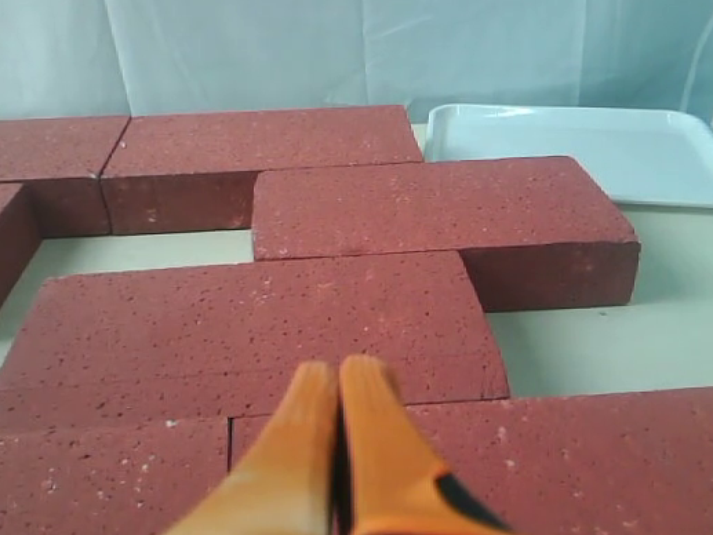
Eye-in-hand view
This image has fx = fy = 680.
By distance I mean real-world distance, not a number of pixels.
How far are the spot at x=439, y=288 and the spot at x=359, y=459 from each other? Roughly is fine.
11 inches
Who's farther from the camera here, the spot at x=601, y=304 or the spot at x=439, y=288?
the spot at x=601, y=304
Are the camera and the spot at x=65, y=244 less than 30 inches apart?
yes
